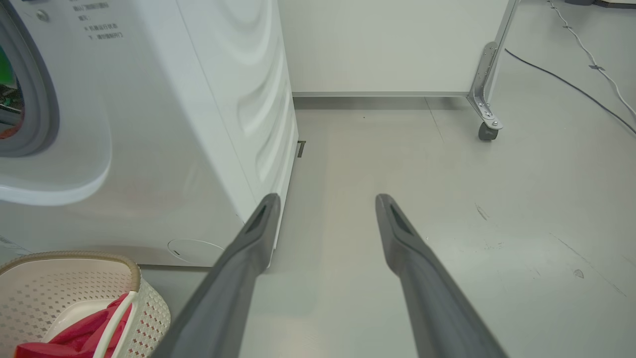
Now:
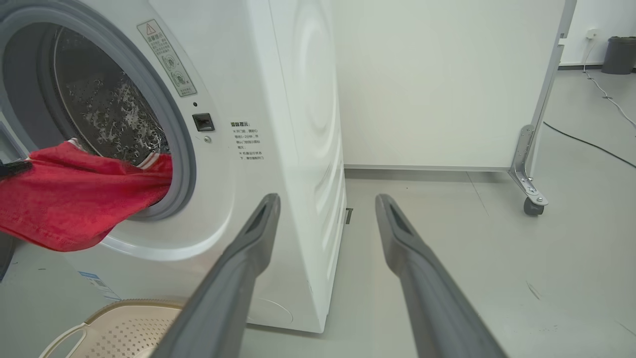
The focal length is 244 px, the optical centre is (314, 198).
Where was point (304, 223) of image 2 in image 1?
[220, 144]
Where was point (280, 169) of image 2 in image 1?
[154, 53]
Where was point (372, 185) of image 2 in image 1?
[327, 115]
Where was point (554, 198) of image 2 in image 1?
[509, 123]
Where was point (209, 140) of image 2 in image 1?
[46, 17]
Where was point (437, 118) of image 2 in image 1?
[397, 31]
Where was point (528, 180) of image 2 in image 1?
[486, 105]
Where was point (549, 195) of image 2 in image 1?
[504, 120]
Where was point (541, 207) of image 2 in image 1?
[496, 131]
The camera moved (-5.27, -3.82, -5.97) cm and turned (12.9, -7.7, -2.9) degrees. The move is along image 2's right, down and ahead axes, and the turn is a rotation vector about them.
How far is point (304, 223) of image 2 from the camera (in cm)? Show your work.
Same point in image 1: (220, 144)
Lens distortion: small
With the camera's turn undone = (220, 144) rotated by (-12.9, 7.7, 2.9) degrees = (259, 197)
Parallax in x = 259 - 304 = -45 px
Pixels from centre = 259 - 314 = -55 px
Depth = (focal length * move right - pixels from centre * move ahead) / parallax = (244 * (-5.27) - (-55) * (-5.97)) / (-45) = (-1285.88 - 328.35) / (-45) = -1614.23 / (-45) = 35.9 cm
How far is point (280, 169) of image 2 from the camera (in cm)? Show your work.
Same point in image 1: (154, 53)
Lens distortion: small
With the camera's turn undone = (154, 53) rotated by (-12.9, 7.7, 2.9) degrees = (215, 121)
Parallax in x = 215 - 280 = -65 px
Pixels from centre = 215 - 314 = -99 px
Depth = (focal length * move right - pixels from centre * move ahead) / parallax = (244 * (-5.27) - (-99) * (-5.97)) / (-65) = (-1285.88 - 591.03) / (-65) = -1876.91 / (-65) = 28.9 cm
